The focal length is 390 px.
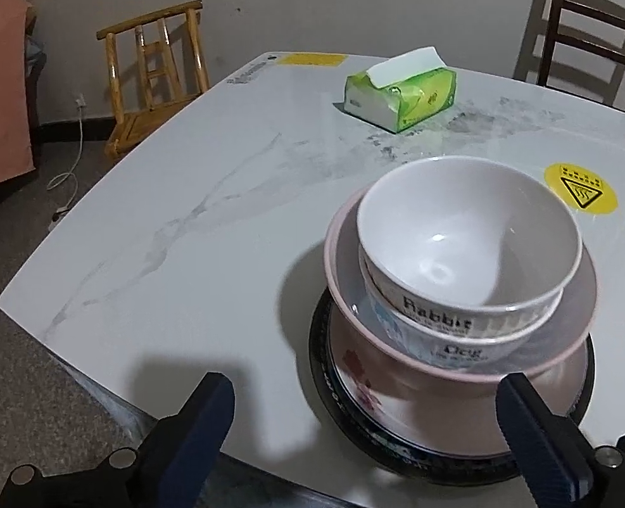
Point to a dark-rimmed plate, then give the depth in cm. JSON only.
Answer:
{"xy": [366, 431], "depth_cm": 19.8}

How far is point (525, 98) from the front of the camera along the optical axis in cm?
54.6

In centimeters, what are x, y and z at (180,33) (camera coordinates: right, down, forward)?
(-55.1, -86.9, 131.3)

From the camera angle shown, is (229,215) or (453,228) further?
(229,215)

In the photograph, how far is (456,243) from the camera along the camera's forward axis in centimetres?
23.1

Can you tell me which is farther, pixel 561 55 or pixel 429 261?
pixel 561 55

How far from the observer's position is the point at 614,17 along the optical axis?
694 mm

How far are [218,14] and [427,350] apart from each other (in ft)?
4.871

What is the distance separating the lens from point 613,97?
36.68 inches

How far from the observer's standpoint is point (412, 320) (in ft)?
0.563

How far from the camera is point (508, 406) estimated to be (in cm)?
9.4

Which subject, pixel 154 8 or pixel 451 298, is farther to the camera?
pixel 154 8

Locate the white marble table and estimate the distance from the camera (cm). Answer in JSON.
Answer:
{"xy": [190, 247], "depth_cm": 36.7}

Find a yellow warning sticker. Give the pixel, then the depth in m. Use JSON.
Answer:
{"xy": [580, 188], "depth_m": 0.375}

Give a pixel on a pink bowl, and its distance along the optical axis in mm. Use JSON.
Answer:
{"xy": [582, 298], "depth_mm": 162}

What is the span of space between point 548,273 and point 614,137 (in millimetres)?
489

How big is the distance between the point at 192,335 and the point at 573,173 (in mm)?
457

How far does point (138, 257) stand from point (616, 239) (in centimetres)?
49.3

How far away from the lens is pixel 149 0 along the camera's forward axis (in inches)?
49.71

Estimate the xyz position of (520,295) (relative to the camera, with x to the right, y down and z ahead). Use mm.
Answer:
(116, 23, 195)

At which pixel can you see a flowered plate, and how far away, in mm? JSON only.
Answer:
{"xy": [366, 387], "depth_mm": 223}

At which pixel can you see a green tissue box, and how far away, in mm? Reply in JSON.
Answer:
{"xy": [401, 95], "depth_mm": 447}

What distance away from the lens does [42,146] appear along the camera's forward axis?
2.070 meters
